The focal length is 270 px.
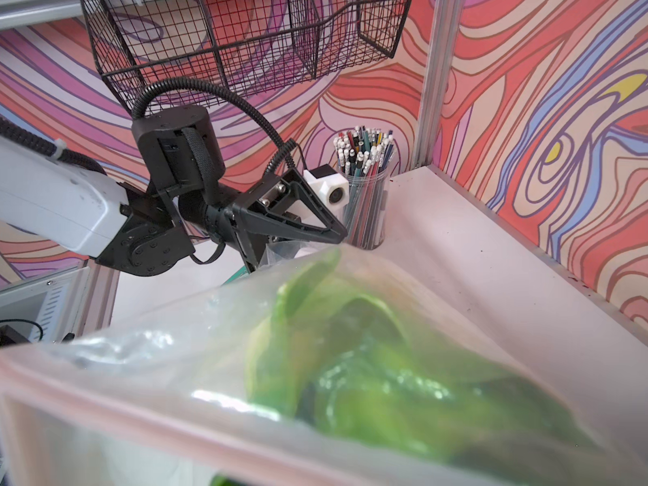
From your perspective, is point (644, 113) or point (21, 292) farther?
point (21, 292)

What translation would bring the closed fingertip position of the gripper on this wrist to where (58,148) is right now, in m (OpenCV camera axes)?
(-0.207, -0.119, 0.114)

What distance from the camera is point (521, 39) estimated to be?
0.430 m

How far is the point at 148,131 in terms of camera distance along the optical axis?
8.91 inches

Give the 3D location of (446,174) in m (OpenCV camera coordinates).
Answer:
(0.297, -0.156, 0.662)

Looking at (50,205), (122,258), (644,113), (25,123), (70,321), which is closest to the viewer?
(50,205)

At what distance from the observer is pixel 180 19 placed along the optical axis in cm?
38.0

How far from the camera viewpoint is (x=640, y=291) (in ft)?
1.246

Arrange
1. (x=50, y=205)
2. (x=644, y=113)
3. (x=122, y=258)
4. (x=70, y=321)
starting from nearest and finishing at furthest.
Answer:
(x=50, y=205) → (x=122, y=258) → (x=644, y=113) → (x=70, y=321)

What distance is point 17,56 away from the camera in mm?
345

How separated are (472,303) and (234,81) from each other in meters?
0.513

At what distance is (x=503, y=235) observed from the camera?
50.1 cm

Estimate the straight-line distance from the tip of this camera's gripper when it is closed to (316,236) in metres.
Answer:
0.139

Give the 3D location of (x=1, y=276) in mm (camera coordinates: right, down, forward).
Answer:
(-604, 58, 501)

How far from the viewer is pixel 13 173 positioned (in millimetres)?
185

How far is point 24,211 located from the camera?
0.199 meters

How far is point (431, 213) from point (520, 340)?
0.854 ft

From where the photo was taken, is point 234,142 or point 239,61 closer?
point 239,61

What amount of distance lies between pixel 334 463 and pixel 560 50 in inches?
21.73

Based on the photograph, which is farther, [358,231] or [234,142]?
[234,142]

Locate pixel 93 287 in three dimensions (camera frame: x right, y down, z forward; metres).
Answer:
(-0.423, 0.076, 0.494)

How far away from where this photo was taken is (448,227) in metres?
0.524

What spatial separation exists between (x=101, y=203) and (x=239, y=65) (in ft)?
1.090

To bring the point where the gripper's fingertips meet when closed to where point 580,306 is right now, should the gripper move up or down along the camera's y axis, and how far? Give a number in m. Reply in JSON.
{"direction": "down", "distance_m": 0.036}

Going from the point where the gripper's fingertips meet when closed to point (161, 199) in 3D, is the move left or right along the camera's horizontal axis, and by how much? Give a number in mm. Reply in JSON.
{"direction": "left", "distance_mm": 164}

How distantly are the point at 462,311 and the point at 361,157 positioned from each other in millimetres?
260

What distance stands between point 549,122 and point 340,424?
541mm
